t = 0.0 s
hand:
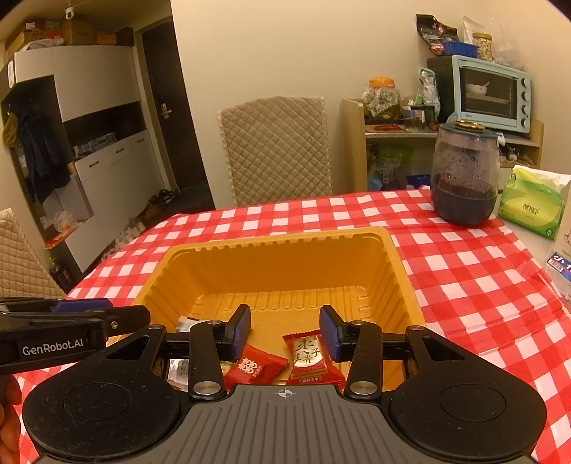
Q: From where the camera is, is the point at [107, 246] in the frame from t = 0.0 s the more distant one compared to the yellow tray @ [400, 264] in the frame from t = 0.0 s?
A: yes
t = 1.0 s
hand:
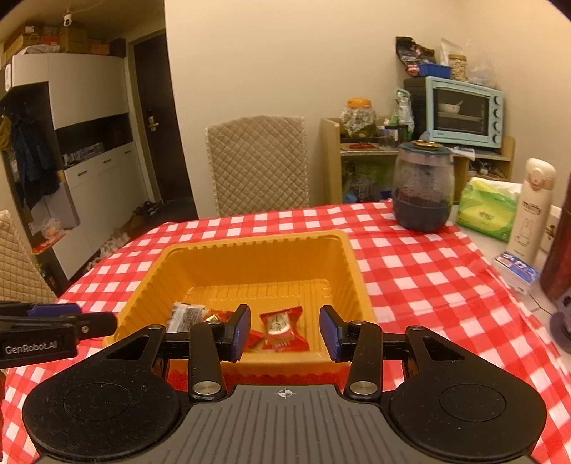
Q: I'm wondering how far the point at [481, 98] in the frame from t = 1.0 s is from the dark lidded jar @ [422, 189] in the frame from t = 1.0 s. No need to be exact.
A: 98 cm
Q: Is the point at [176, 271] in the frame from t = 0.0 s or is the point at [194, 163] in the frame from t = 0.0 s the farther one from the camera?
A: the point at [194, 163] in the frame from t = 0.0 s
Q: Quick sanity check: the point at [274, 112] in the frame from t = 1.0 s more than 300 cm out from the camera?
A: no
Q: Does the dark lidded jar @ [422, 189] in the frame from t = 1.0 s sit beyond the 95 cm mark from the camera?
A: no
